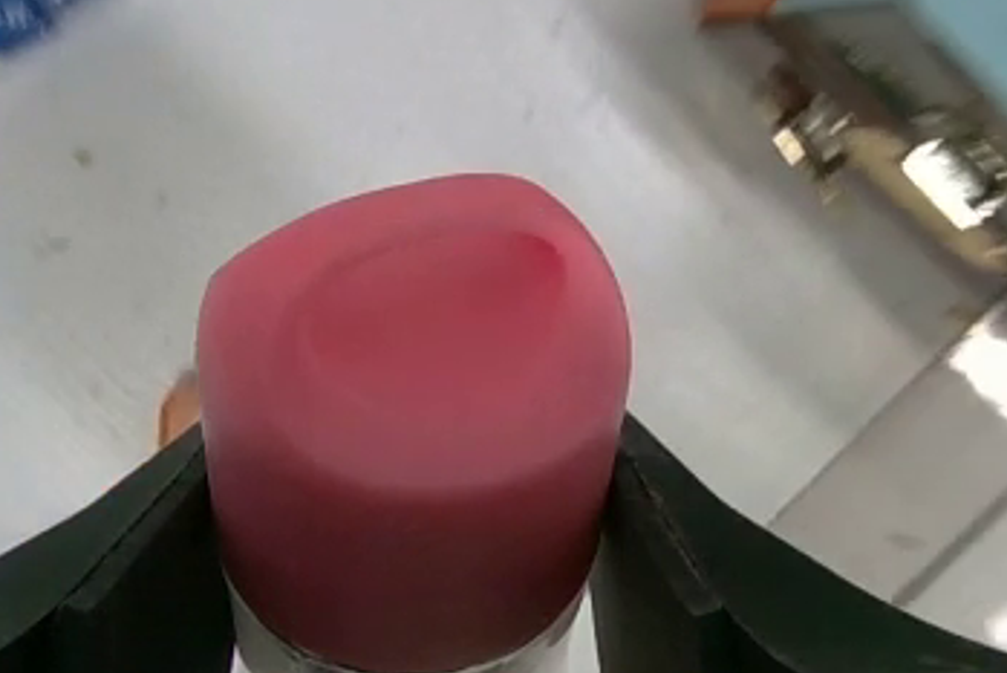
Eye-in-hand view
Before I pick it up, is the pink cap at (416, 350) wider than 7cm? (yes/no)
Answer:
No
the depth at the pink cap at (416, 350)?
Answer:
The pink cap at (416, 350) sits about 107mm away.
